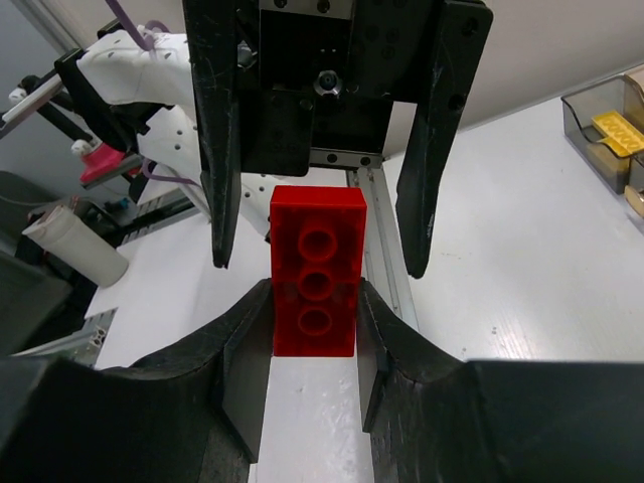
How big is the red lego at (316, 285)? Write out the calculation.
Physical span ≈ 6.3 cm
Opposite edges: (316, 355), (318, 187)
Span in pixels = √((318 − 316)² + (355 − 187)²) = 168 px
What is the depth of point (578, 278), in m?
0.442
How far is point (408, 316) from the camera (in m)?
0.504
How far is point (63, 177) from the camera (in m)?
2.567
